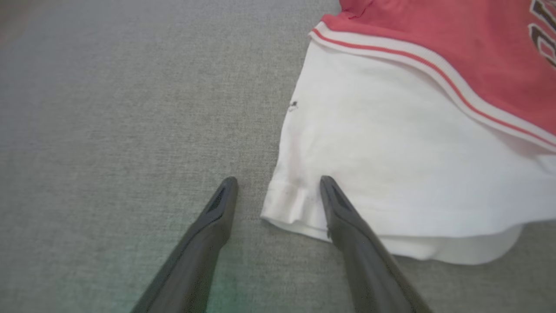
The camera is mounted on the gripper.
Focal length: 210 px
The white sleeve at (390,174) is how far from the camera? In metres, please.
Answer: 0.100 metres, roughly.
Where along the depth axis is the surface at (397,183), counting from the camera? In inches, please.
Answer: It's 3.9 inches away.
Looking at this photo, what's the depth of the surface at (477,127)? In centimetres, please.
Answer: About 10.5 centimetres from the camera.
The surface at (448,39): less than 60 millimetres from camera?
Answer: no
